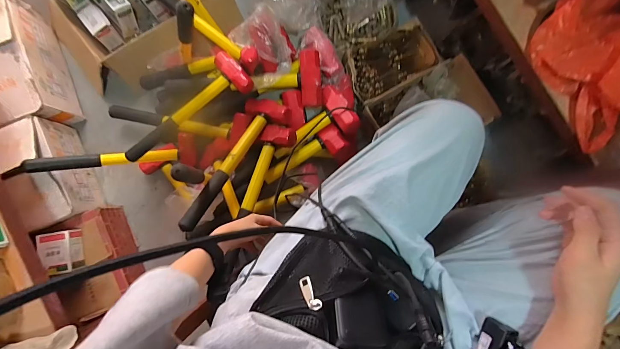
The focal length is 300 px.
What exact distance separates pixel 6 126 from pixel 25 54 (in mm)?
175

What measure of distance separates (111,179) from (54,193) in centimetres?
16.5

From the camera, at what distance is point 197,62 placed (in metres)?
0.77

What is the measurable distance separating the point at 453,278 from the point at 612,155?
37.4cm

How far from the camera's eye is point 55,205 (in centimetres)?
66.8

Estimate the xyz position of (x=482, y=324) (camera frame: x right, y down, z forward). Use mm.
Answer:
(208, 181, 367)

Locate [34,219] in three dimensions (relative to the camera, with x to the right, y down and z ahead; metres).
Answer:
(-0.596, 0.097, 0.660)

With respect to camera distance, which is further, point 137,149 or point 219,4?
point 219,4

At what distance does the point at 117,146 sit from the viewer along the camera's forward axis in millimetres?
862

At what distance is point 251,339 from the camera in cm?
29.2

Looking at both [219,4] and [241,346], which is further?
[219,4]

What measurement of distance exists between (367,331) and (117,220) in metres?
0.72

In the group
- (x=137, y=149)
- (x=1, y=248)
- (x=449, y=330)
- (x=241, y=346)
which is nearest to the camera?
(x=241, y=346)

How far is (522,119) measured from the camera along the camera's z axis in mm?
734

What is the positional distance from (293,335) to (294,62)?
654 millimetres

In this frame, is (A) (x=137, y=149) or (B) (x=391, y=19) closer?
(A) (x=137, y=149)

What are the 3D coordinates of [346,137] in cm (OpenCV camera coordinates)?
(9.2, -9.2, 75.4)

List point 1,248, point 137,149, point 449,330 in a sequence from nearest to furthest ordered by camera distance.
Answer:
point 449,330 → point 1,248 → point 137,149

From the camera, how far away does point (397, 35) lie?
0.82 m

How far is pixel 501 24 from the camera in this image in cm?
56.3

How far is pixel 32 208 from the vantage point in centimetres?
65.7

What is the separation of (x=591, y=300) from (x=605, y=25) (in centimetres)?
45.1

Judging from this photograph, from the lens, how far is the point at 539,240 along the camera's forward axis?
37.9 centimetres
